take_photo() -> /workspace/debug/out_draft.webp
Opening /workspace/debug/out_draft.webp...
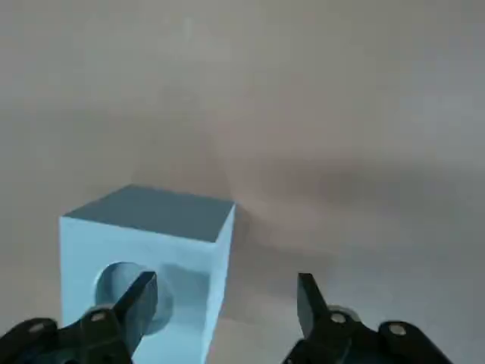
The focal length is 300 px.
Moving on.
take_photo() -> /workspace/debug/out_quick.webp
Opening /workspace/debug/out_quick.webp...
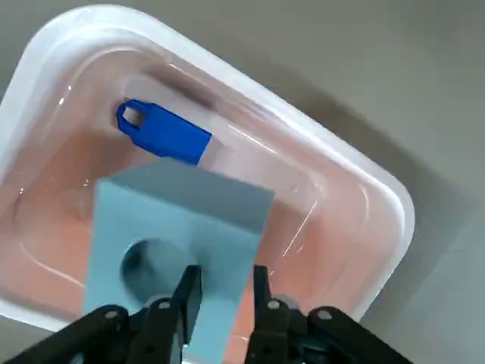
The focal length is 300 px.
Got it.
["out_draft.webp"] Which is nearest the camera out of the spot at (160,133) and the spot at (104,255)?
spot at (104,255)
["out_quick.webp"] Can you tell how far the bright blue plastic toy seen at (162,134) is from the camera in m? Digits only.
0.31
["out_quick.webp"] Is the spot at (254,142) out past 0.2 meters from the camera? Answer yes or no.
yes
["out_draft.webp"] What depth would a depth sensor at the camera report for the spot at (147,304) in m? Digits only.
0.13
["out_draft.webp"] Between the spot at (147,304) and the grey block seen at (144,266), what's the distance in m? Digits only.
0.04
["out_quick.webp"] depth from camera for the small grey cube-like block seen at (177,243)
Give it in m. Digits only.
0.15
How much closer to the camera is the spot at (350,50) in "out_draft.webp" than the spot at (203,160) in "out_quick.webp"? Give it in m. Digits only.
0.15
